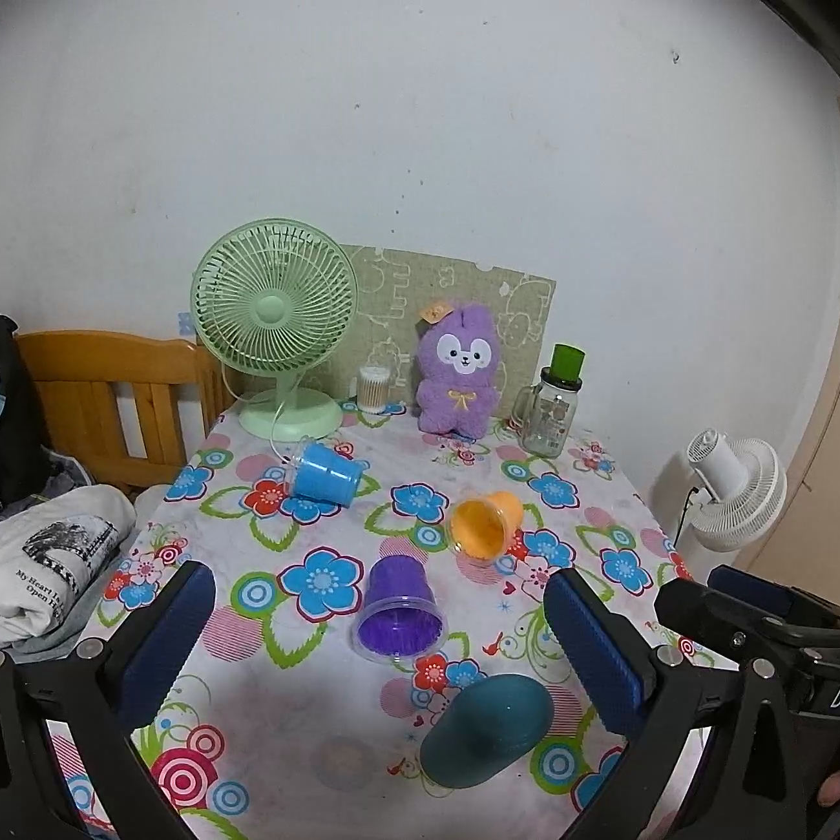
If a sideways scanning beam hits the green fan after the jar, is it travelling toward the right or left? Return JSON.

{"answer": "left"}

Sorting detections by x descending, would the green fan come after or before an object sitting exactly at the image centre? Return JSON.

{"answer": "after"}

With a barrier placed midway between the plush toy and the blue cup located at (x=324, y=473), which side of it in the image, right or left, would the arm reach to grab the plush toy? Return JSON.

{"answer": "right"}

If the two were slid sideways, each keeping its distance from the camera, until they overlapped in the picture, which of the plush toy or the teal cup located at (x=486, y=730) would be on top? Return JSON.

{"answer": "the teal cup"}

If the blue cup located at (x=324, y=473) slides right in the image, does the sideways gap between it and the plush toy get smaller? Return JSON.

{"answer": "yes"}

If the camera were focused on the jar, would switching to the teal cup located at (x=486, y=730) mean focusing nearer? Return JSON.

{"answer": "yes"}

